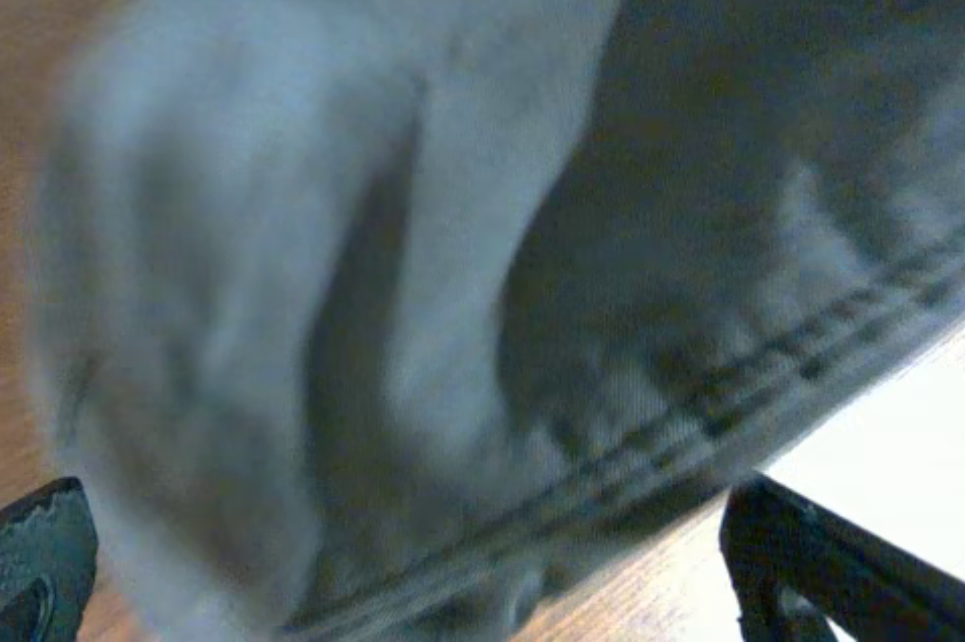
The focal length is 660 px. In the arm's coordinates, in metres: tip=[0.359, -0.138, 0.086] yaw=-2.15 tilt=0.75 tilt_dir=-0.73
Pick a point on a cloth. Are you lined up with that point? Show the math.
Cloth: at (525, 188)
Going straight down, the gripper lands at: (361, 492)
Error right in the image ≈ 0.050 m
Error up in the image ≈ 0.096 m
Image right, in the arm's axes = (cos(yaw), sin(yaw)) = (cos(-2.15), sin(-2.15)) = (-0.547, -0.837)
Image up, in the arm's axes = (-sin(yaw), cos(yaw)) = (0.837, -0.547)
Move = error right × image right + error up × image up = 0.050 × (-0.547, -0.837) + 0.096 × (0.837, -0.547) = (0.053, -0.094) m
Target = tip + move = (0.359, -0.138) + (0.053, -0.094) = (0.412, -0.232) m
Length of the move = √(0.053² + (-0.094)²) = 0.108 m
Lined up (within 0.02 m)? 0.108 ≥ 0.02, so no
